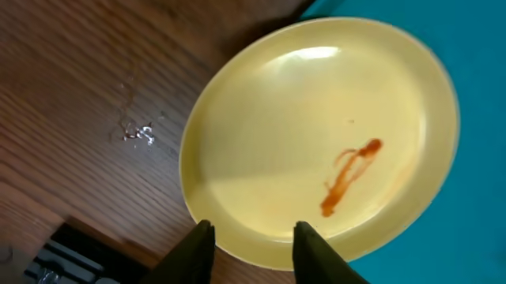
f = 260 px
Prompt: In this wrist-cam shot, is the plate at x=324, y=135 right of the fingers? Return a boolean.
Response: True

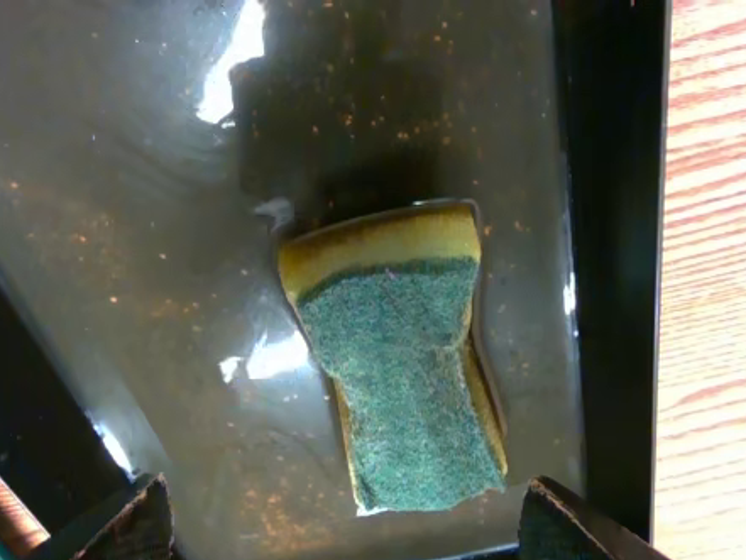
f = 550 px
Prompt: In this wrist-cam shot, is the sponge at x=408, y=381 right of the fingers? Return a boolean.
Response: True

